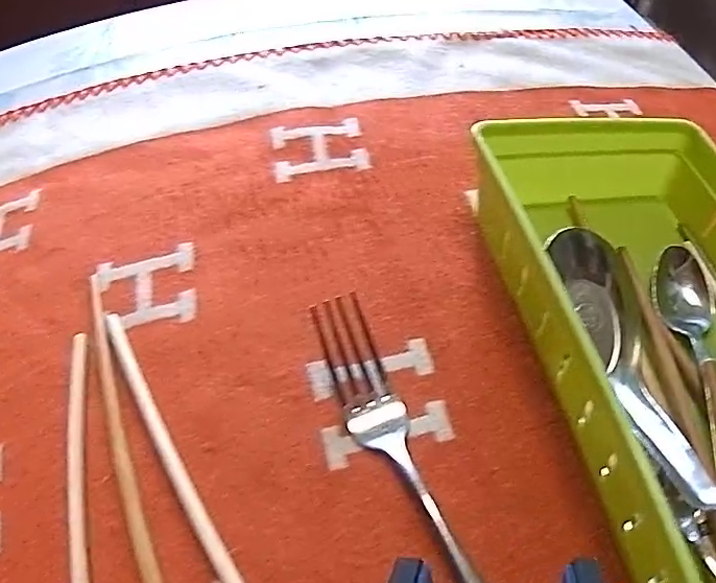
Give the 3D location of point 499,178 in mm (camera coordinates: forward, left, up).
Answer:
(241, -53, 44)

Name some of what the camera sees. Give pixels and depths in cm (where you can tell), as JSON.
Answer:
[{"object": "green tray", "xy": [516, 184]}, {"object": "steel fork", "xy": [458, 560], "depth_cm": 19.0}]

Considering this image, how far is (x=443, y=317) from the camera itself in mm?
257

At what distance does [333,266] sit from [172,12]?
30.8cm

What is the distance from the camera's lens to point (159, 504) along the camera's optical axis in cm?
20.8

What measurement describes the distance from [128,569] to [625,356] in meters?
0.20

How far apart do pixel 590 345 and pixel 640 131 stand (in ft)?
0.47

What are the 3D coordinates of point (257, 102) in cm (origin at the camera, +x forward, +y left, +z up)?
(35.6, 6.0, 10.8)

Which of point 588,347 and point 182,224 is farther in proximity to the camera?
point 182,224

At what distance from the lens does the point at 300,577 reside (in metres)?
0.19

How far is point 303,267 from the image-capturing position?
0.28 meters

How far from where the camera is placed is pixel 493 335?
251mm

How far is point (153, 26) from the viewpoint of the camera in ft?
1.44

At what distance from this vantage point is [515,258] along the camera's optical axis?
24.4 centimetres

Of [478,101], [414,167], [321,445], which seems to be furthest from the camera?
[478,101]

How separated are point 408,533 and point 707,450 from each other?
0.11 m

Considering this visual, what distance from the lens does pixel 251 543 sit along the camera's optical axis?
19.9cm

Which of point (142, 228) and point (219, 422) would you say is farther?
point (142, 228)
